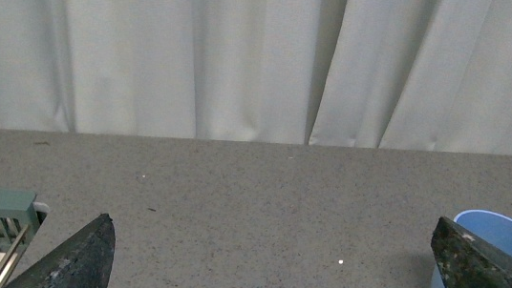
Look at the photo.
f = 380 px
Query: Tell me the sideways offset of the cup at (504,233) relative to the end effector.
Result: 25.7 centimeters right.
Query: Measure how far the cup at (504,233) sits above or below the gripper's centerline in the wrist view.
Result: 18.5 centimeters down.
